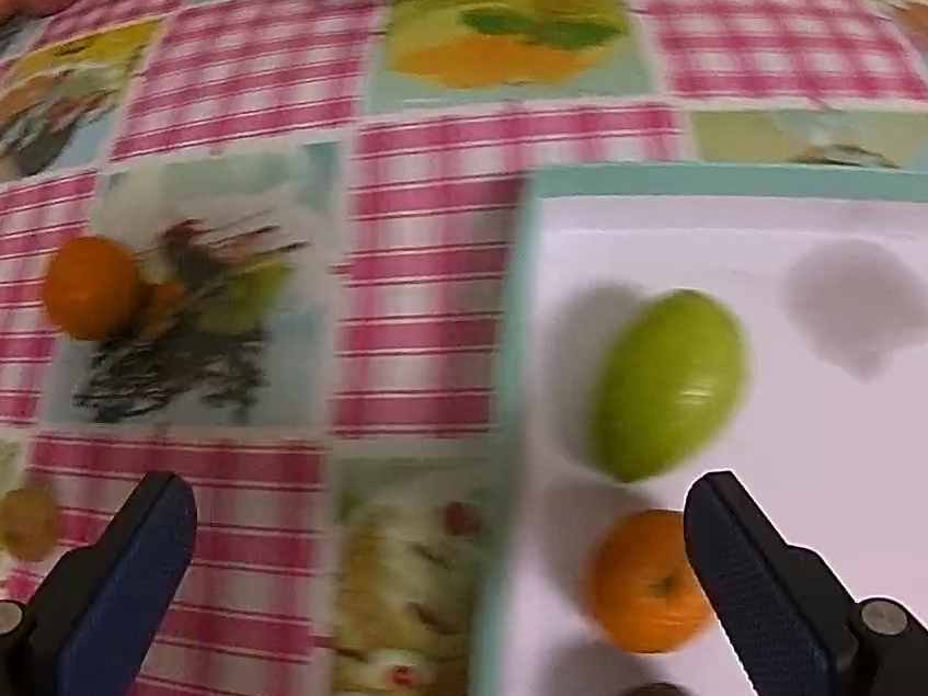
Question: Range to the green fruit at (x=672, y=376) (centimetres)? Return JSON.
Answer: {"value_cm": 15.7}

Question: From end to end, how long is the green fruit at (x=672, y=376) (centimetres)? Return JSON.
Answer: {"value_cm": 5.2}

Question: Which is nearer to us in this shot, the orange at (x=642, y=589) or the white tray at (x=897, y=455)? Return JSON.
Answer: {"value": "orange"}

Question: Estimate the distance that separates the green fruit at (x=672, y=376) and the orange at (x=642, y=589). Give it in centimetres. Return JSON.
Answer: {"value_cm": 5.2}

